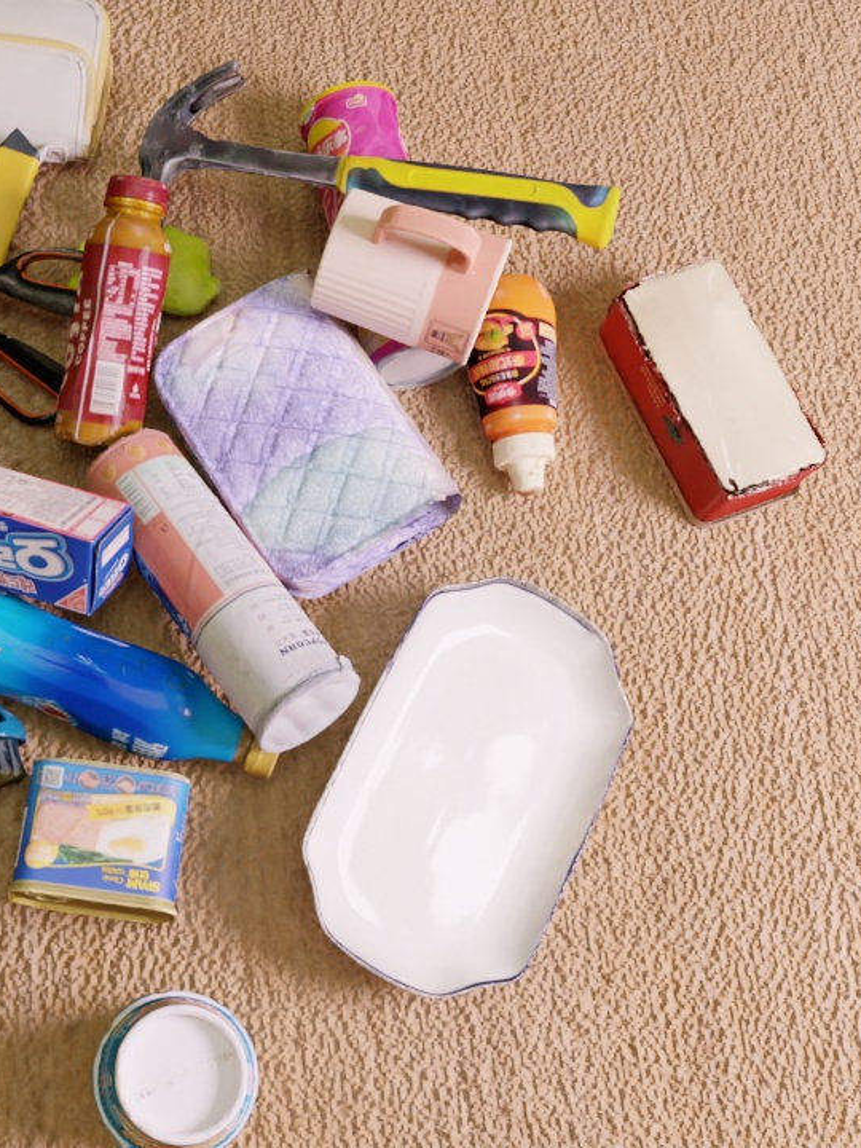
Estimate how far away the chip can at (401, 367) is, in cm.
101.9
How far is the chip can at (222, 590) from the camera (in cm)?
90.3
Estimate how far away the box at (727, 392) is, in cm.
99.1
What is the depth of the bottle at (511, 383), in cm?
99.4
